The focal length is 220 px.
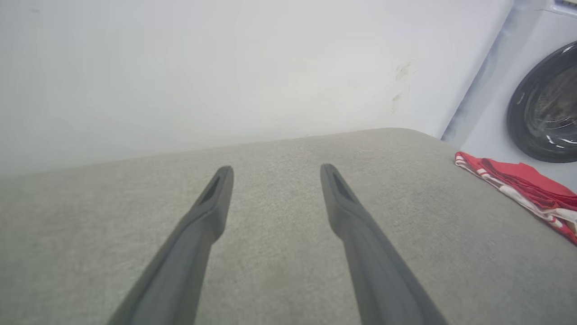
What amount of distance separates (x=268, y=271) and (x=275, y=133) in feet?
1.391

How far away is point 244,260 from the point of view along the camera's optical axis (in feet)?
0.572

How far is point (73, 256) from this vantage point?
0.156 meters

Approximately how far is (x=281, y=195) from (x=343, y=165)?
12.2 cm

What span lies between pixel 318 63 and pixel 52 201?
517mm

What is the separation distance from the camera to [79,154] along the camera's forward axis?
37.8cm

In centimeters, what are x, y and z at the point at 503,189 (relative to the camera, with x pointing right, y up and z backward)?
(33.9, -5.4, -33.4)

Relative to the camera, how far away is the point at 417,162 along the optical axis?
37.2 centimetres

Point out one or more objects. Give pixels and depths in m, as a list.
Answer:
- cloth (518, 185): 0.324 m

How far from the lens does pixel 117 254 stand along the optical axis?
0.163 meters

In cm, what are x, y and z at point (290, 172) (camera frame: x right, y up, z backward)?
(0.4, -2.3, -29.2)

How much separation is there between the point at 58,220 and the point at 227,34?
36.7cm

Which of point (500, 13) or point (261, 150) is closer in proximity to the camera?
point (261, 150)

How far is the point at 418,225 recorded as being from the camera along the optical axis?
9.35 inches

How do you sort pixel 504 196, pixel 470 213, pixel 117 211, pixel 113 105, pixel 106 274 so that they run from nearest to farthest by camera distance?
pixel 106 274 → pixel 117 211 → pixel 470 213 → pixel 504 196 → pixel 113 105

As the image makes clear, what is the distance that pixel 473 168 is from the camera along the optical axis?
1.232 ft

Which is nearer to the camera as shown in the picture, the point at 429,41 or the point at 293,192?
the point at 293,192

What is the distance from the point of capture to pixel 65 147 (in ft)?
1.194
